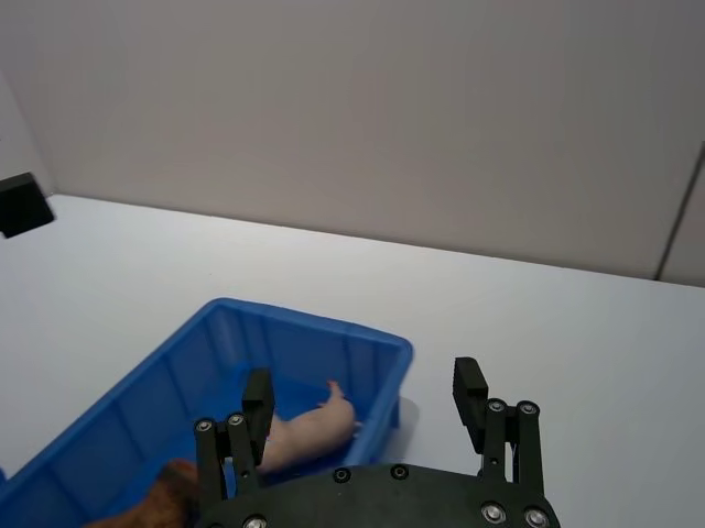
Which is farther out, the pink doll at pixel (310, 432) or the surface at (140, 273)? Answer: The surface at (140, 273)
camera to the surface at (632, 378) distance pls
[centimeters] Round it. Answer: About 36 centimeters
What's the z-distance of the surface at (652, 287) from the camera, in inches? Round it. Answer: About 18 inches
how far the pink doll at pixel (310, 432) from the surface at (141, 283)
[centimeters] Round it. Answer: About 34 centimeters
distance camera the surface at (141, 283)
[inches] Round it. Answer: About 21 inches
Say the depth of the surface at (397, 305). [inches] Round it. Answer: About 18 inches
